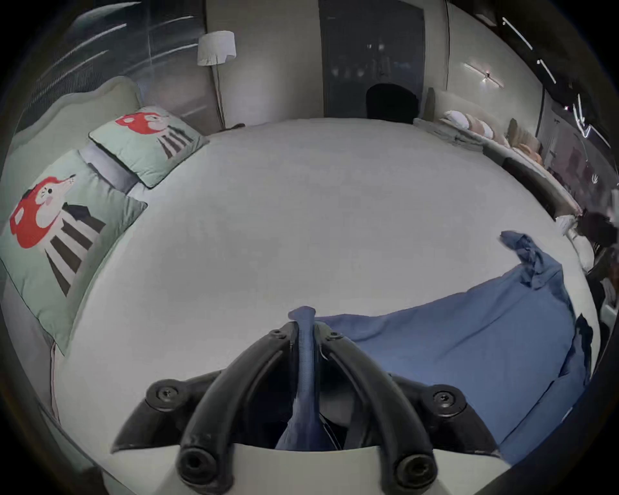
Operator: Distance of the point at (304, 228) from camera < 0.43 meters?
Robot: Yep
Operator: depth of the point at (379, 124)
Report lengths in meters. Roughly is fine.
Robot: About 0.74 meters from the camera.
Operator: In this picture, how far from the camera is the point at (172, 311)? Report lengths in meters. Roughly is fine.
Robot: It's 0.17 meters away.
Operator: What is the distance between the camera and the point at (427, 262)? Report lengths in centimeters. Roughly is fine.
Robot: That's 20 centimeters.
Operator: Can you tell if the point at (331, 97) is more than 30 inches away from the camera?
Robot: Yep
